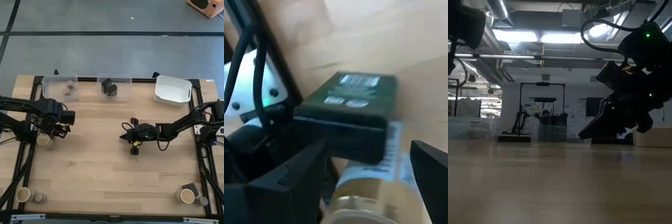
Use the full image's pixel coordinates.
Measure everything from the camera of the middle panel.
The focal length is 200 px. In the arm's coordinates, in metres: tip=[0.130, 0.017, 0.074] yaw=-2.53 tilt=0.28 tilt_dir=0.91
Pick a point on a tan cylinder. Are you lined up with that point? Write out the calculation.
Tan cylinder: at (361, 202)
Where the gripper would land: (365, 144)
Offset right in the picture ≈ 0.003 m
Offset up in the picture ≈ -0.019 m
Picture right, in the arm's axes = (cos(yaw), sin(yaw)) = (cos(-2.53), sin(-2.53)) = (-0.819, -0.574)
Picture up, in the arm's axes = (-sin(yaw), cos(yaw)) = (0.574, -0.819)
Move = offset right × picture right + offset up × picture up = 0.003 × (-0.819, -0.574) + (-0.019) × (0.574, -0.819) = (-0.013, 0.014) m
New position = tip + move = (0.130, 0.017) + (-0.013, 0.014) = (0.117, 0.031) m
Distance to move = √((-0.013)² + 0.014²) = 0.019 m
Lined up (within 0.02 m)? 0.019 < 0.02, so yes
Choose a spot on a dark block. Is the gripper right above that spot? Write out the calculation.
Dark block: at (350, 112)
Where the gripper would land: (365, 144)
Offset right in the picture ≈ -0.011 m
Offset up in the picture ≈ 0.016 m
Picture right, in the arm's axes = (cos(yaw), sin(yaw)) = (cos(-2.53), sin(-2.53)) = (-0.819, -0.574)
Picture up, in the arm's axes = (-sin(yaw), cos(yaw)) = (0.574, -0.819)
Move = offset right × picture right + offset up × picture up = -0.011 × (-0.819, -0.574) + 0.016 × (0.574, -0.819) = (0.018, -0.007) m
New position = tip + move = (0.130, 0.017) + (0.018, -0.007) = (0.148, 0.010) m
Distance to move = √(0.018² + (-0.007)²) = 0.019 m
Lined up (within 0.02 m)? 0.019 < 0.02, so yes
